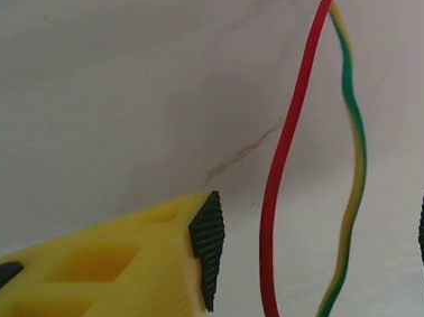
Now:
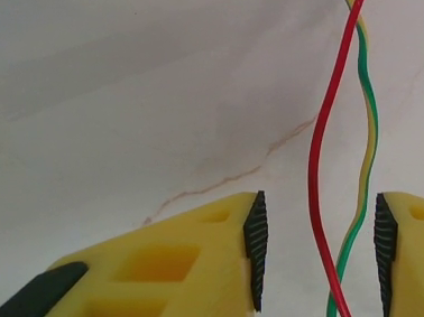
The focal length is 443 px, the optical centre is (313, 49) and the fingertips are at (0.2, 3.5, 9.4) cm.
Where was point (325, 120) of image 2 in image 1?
[290, 132]
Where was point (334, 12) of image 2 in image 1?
[299, 9]
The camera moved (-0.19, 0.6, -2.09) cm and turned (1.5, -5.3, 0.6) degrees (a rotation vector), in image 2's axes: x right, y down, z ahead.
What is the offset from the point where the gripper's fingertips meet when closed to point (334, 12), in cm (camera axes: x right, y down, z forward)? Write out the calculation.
In image 1: (299, 9)
Lens distortion: small
With the camera's turn undone = (299, 9) rotated by (-1.5, 5.3, -0.6) degrees = (340, 21)
Shift in y = 21 - 12 = 9 px, too small to triangulate
Depth ≈ 15.4 cm
Right of the camera = (x - centre x) * depth / focal length = (334 - 313) * 15.4 / 443 = 0.7 cm
Down from the camera = (y - centre y) * depth / focal length = (12 - 49) * 15.4 / 443 = -1.3 cm
Offset = (right, down, depth) - fingertips = (0.7, -1.3, 15.4) - (0.2, 3.5, 9.4) = (0.5, -4.8, 6.0) cm
Would closing now pinch that exact spot? no
